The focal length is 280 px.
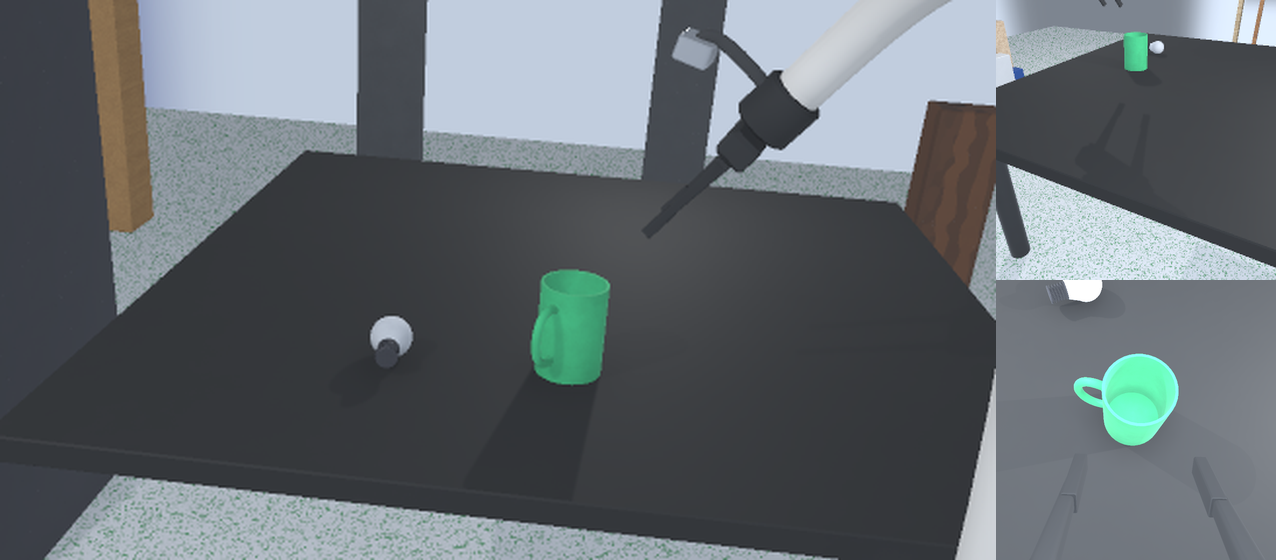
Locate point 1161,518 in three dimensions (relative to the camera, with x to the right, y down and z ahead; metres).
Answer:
(0.032, 0.124, 0.358)

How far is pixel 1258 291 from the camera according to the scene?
46.3cm

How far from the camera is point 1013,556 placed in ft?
1.08

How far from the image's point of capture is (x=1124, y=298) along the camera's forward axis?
43.8cm

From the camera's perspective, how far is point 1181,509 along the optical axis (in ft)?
1.19

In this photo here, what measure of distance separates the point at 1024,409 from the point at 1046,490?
0.11 metres

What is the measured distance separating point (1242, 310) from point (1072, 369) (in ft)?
0.92

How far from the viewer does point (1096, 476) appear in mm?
364

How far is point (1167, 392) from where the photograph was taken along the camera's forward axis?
32.0cm

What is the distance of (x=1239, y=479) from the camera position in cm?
38.0

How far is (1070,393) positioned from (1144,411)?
106 millimetres

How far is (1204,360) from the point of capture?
1.384ft

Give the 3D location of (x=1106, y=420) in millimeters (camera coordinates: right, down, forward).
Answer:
(-36, 1, 335)

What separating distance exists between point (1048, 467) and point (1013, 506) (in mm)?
64

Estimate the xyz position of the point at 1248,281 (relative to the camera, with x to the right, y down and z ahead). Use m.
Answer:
(0.181, -0.223, 0.466)

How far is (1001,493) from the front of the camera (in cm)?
34.7

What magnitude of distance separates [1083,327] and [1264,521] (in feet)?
1.20
